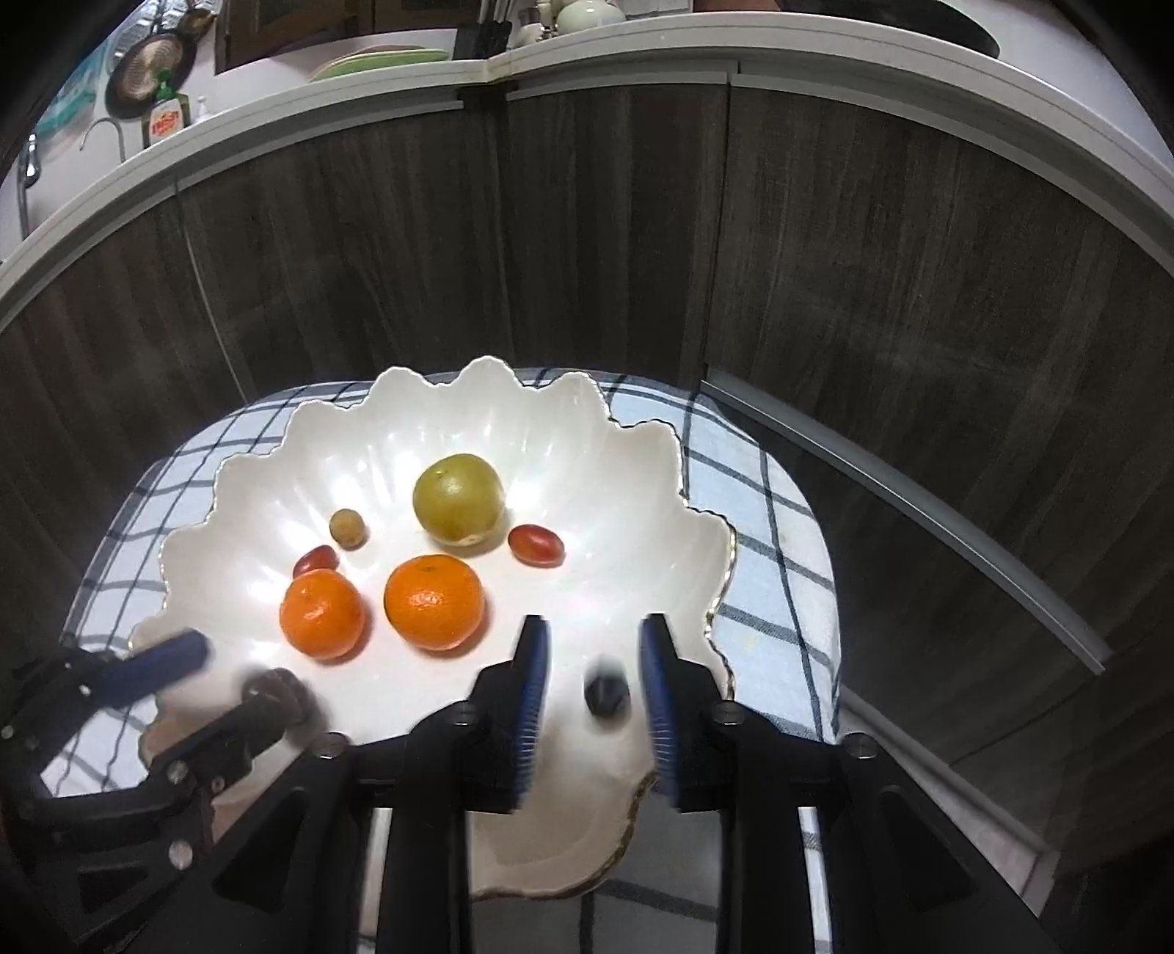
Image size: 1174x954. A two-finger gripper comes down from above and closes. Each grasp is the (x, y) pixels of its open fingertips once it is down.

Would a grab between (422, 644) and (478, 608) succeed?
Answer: No

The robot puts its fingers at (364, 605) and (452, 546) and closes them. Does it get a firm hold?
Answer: No

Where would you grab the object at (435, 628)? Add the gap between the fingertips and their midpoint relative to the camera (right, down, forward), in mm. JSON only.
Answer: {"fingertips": [[382, 652], [503, 585]], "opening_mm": 68, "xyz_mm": [-72, 54, 200]}

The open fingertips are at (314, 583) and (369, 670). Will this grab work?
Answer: Yes

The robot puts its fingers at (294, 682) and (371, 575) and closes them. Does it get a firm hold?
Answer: Yes

